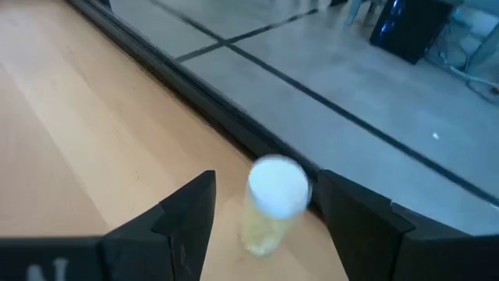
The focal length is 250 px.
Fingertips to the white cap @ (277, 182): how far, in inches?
0.1 inches
